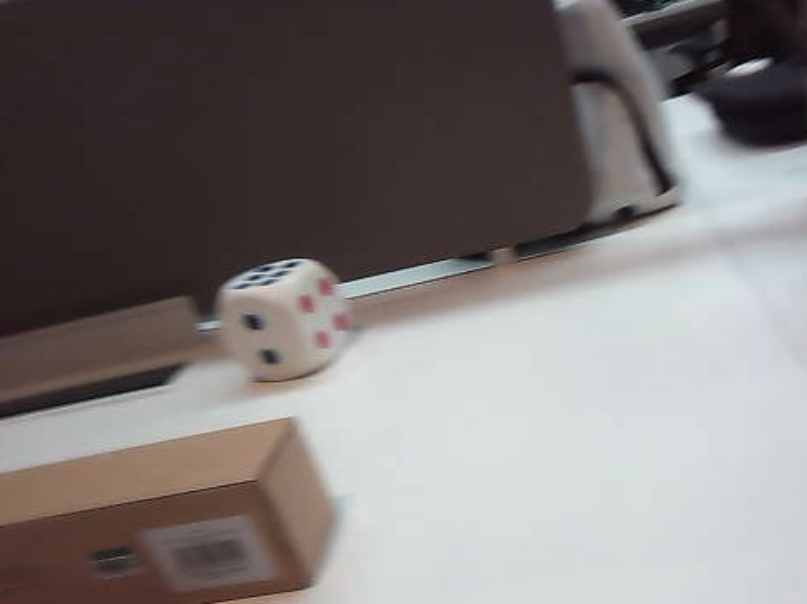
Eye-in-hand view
### Do you know how wide the white die is?
Options: 109 millimeters | 47 millimeters | 31 millimeters | 71 millimeters
109 millimeters

### From this vantage point, how far off is the white die?
Options: 1025 millimeters | 622 millimeters | 377 millimeters | 229 millimeters
622 millimeters

